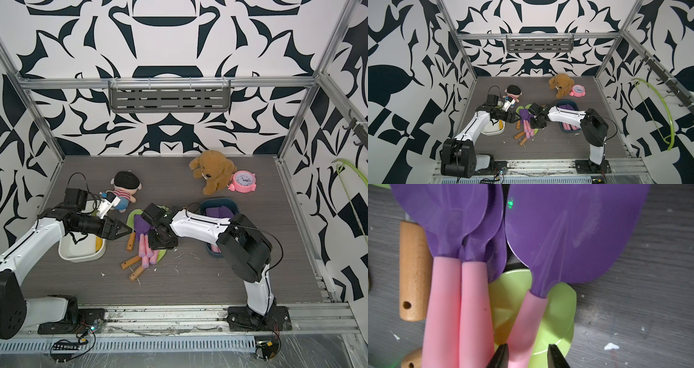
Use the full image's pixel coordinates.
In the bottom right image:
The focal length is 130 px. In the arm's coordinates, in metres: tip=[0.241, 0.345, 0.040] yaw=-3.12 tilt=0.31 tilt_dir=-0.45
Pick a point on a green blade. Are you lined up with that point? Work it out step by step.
Green blade: pixel (560, 311)
Where the gripper would land: (531, 350)
Error right in the image ≈ 0.017 m
Error up in the image ≈ 0.023 m
Image right, in the arm's axes = (cos(yaw), sin(yaw)) = (cos(-3.12), sin(-3.12)) = (-1.000, -0.022)
Image up, in the arm's axes = (-sin(yaw), cos(yaw)) = (0.022, -1.000)
Move = error right × image right + error up × image up = 0.017 × (-1.000, -0.022) + 0.023 × (0.022, -1.000) = (-0.016, -0.023) m
Target = tip + move = (0.241, 0.345) + (-0.016, -0.023) = (0.225, 0.322) m
Distance to move = √((-0.016)² + (-0.023)²) = 0.028 m
Lined up (within 0.02 m)? 0.028 ≥ 0.02, so no
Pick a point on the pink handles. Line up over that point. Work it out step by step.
Pink handles: pixel (439, 319)
Where the gripper would land: (531, 350)
Error right in the image ≈ -0.058 m
Error up in the image ≈ 0.025 m
Image right, in the arm's axes = (cos(yaw), sin(yaw)) = (cos(-3.12), sin(-3.12)) = (-1.000, -0.022)
Image up, in the arm's axes = (-sin(yaw), cos(yaw)) = (0.022, -1.000)
Move = error right × image right + error up × image up = -0.058 × (-1.000, -0.022) + 0.025 × (0.022, -1.000) = (0.059, -0.024) m
Target = tip + move = (0.241, 0.345) + (0.059, -0.024) = (0.300, 0.321) m
Distance to move = √(0.059² + (-0.024)²) = 0.064 m
Lined up to begin with (within 0.02 m)? 0.064 ≥ 0.02, so no
